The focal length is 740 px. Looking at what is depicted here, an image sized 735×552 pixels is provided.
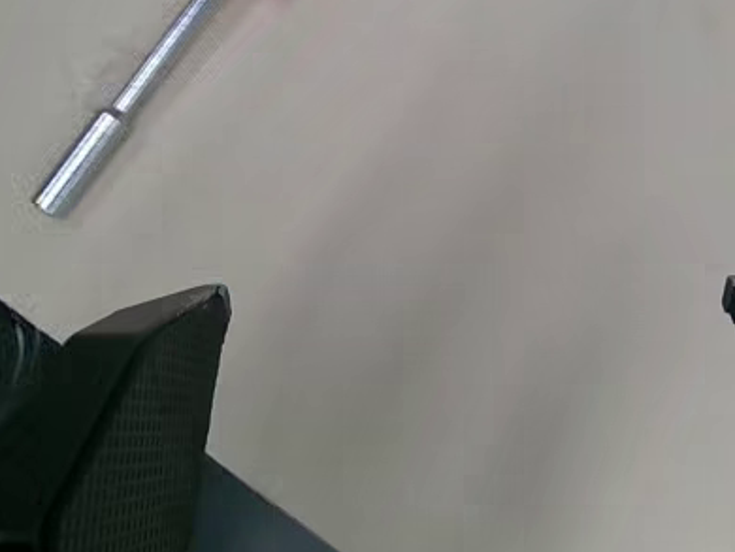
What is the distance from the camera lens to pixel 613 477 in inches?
7.94

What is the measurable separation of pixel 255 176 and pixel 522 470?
0.112m

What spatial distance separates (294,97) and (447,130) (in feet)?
0.153

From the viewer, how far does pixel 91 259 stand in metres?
0.216

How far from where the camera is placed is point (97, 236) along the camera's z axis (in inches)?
8.53

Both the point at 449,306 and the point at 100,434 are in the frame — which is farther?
the point at 449,306

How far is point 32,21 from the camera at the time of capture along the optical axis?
22.7 centimetres

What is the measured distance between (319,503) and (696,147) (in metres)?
0.149

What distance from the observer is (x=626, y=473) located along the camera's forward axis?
202mm

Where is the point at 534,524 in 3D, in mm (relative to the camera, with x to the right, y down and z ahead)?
(45, 67, 201)

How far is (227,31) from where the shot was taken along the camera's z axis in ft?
0.731

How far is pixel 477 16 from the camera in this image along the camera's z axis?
8.67 inches

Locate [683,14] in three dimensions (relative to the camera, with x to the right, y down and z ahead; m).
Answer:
(0.097, -0.080, 0.217)

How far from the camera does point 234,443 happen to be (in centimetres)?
20.7

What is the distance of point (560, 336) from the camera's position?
208 mm

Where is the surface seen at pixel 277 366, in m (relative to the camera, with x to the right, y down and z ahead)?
(-0.025, 0.025, 0.210)

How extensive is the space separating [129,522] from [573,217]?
0.553 ft

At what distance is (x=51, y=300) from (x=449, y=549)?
13.1 cm

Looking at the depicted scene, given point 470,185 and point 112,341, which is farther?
point 470,185

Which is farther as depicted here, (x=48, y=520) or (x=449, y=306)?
(x=449, y=306)

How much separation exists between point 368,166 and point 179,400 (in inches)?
5.56
